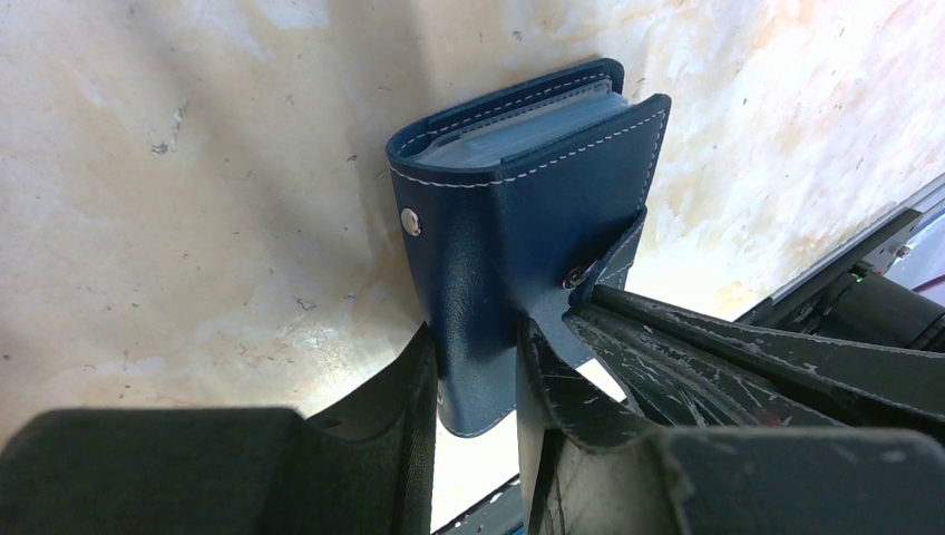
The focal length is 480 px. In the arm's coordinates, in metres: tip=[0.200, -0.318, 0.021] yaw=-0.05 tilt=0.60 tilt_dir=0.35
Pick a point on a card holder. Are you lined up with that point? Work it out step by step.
Card holder: pixel (523, 227)
Spot straight below the gripper: (480, 330)
Offset right in the image ≈ 0.003 m
Offset up in the image ≈ 0.044 m
Image right, in the arm's axes = (cos(yaw), sin(yaw)) = (cos(-0.05), sin(-0.05)) = (0.999, -0.050)
Image up, in the arm's axes = (-sin(yaw), cos(yaw)) = (0.050, 0.999)
Move = offset right × image right + offset up × image up = 0.003 × (0.999, -0.050) + 0.044 × (0.050, 0.999) = (0.005, 0.044) m
Target = tip + move = (0.200, -0.318) + (0.005, 0.044) = (0.205, -0.274) m
Length of the move = √(0.005² + 0.044²) = 0.044 m
Lined up (within 0.02 m)? 0.044 ≥ 0.02, so no
